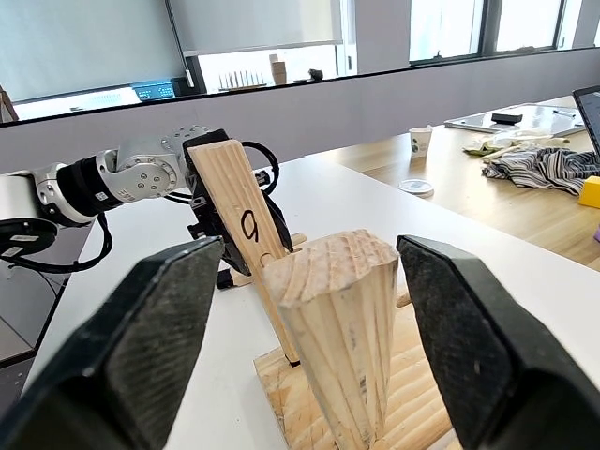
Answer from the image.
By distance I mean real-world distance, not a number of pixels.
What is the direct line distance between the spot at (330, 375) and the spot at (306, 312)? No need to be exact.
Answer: 0.03 meters.
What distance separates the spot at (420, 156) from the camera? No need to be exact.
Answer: 0.89 meters.
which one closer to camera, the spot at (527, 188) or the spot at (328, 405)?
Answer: The spot at (328, 405).
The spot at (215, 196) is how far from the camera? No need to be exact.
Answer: 0.21 meters.
